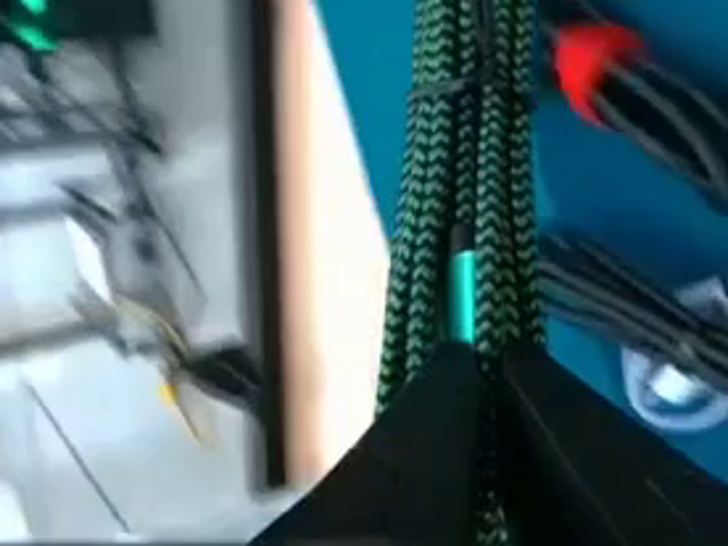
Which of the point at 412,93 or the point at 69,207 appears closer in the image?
the point at 412,93

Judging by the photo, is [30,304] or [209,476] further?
[30,304]

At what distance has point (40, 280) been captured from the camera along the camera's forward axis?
3.43 metres

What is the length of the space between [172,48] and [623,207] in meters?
2.58

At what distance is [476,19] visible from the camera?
0.11 m

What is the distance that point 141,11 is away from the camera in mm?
2686

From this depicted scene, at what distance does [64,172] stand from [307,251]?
9.819 feet

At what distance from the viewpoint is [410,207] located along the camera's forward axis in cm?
11.4

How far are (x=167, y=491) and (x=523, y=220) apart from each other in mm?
3389

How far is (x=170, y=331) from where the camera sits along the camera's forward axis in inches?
122.89

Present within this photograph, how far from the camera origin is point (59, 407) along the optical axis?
13.737ft

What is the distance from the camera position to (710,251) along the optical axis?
250mm

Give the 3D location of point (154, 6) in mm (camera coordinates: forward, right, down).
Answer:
(2695, -657, -840)

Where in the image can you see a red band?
(597, 59)

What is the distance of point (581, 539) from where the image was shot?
0.233 feet

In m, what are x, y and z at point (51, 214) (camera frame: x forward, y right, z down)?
(3.254, -1.161, -0.220)

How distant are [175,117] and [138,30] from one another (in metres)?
0.29
